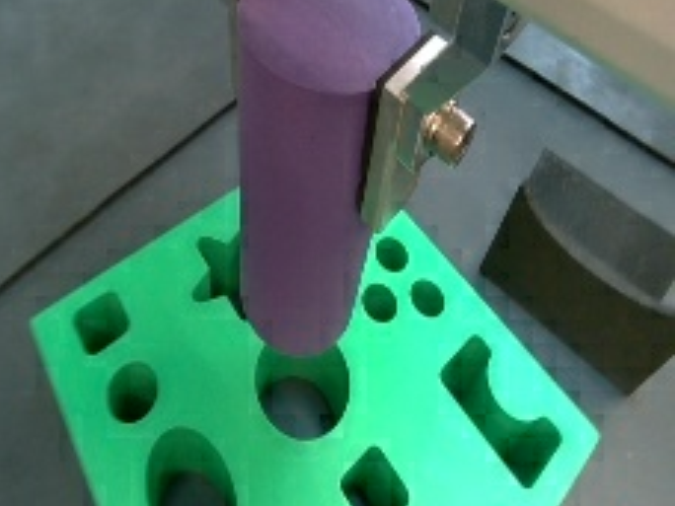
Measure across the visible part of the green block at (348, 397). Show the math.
Actual span ≈ 28.3 cm
Edge pixels: (57, 397), (566, 397)
Span in pixels = 566 - 57 = 509 px
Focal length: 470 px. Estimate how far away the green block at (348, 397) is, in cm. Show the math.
Distance = focal length * actual span / span in pixels = 470 * 28.3 / 509 = 26.1 cm
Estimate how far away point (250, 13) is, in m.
0.122
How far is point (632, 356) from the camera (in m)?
0.310
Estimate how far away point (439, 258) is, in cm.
30.9
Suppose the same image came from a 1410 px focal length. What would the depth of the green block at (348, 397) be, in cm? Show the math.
Distance = focal length * actual span / span in pixels = 1410 * 28.3 / 509 = 78.4 cm
